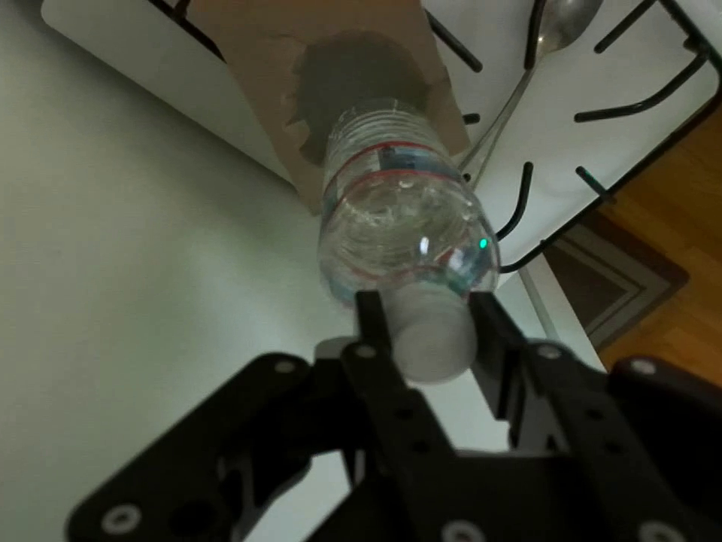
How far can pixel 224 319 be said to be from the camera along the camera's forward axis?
0.32 meters

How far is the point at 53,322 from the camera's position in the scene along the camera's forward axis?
249mm

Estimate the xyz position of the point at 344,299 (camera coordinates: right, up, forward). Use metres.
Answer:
(-0.006, -0.010, 0.200)

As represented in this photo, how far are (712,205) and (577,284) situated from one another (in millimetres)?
385

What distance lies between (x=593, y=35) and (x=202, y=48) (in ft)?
0.89

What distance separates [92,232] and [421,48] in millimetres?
212

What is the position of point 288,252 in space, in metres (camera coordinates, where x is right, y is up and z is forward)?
(-0.055, 0.014, 0.411)

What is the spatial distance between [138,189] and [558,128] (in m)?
0.30

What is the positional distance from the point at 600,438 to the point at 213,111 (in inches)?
15.49

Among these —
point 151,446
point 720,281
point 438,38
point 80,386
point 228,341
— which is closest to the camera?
point 151,446

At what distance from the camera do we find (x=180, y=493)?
0.273ft

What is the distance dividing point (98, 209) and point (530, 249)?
35.0 centimetres

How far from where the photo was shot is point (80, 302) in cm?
26.6

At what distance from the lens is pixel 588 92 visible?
40.6 cm

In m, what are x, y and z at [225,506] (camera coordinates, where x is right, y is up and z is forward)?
(-0.021, -0.037, 0.086)

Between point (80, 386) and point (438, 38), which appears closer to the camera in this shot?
point (80, 386)

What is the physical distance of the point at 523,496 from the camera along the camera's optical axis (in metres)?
0.09

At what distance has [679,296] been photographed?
1674mm

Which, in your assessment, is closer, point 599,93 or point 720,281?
point 599,93

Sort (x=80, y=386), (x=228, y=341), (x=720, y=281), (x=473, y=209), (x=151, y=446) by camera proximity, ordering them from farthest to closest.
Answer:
(x=720, y=281) > (x=228, y=341) > (x=80, y=386) > (x=473, y=209) > (x=151, y=446)

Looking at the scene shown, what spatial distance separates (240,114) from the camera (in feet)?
1.39

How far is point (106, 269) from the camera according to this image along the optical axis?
28.9 centimetres

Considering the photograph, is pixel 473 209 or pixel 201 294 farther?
pixel 201 294
